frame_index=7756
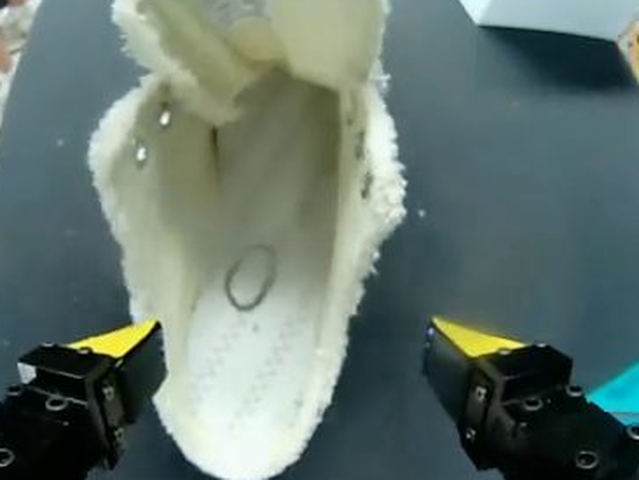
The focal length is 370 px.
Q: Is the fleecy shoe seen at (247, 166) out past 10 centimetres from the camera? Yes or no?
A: Yes.
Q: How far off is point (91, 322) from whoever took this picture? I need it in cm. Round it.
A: 17 centimetres.
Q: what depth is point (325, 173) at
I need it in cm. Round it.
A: 20 centimetres.
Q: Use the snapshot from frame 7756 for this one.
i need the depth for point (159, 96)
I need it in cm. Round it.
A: 11 centimetres.
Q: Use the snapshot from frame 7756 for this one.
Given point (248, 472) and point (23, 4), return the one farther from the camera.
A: Point (23, 4).
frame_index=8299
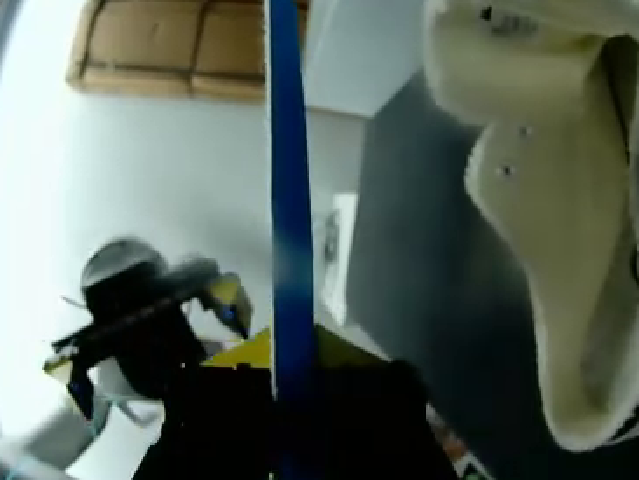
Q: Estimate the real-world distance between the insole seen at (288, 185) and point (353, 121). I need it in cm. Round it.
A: 151 centimetres.
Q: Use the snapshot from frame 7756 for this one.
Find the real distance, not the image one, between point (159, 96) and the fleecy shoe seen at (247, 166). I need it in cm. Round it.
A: 9 centimetres.
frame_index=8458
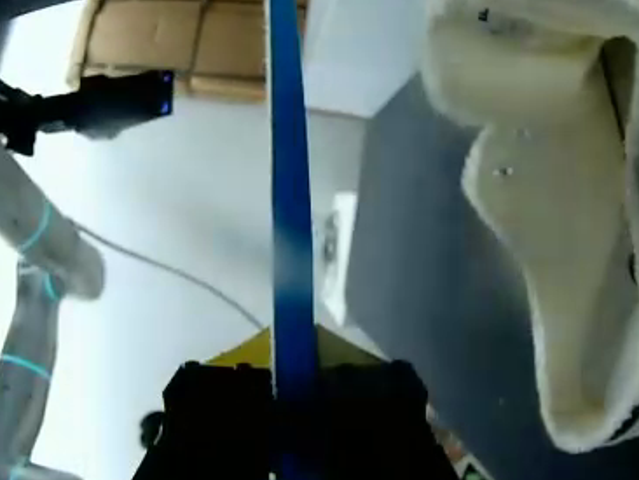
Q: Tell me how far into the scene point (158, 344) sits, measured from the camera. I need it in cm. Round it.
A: 149 centimetres.
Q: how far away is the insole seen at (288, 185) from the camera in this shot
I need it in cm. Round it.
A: 9 centimetres.
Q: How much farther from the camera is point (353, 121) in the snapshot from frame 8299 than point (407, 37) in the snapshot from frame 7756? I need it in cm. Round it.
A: 126 centimetres.
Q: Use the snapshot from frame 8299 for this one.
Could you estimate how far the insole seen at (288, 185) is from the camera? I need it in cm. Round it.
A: 9 centimetres.
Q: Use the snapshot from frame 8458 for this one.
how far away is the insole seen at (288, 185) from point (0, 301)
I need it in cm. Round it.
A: 205 centimetres.
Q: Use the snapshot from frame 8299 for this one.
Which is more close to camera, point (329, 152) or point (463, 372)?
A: Point (463, 372).
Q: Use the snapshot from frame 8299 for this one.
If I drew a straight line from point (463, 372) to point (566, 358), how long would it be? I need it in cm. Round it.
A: 18 centimetres.
